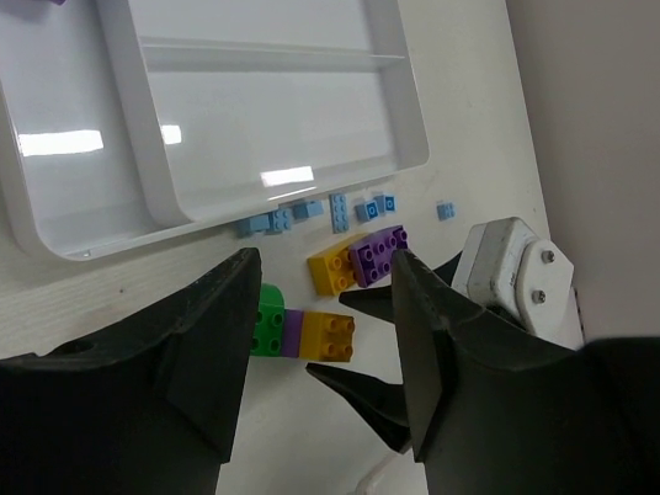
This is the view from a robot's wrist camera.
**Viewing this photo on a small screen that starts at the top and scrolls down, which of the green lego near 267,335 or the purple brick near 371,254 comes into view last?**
The green lego

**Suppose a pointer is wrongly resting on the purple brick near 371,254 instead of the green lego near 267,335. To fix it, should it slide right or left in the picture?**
Left

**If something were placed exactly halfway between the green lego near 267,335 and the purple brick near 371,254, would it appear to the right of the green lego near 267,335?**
Yes

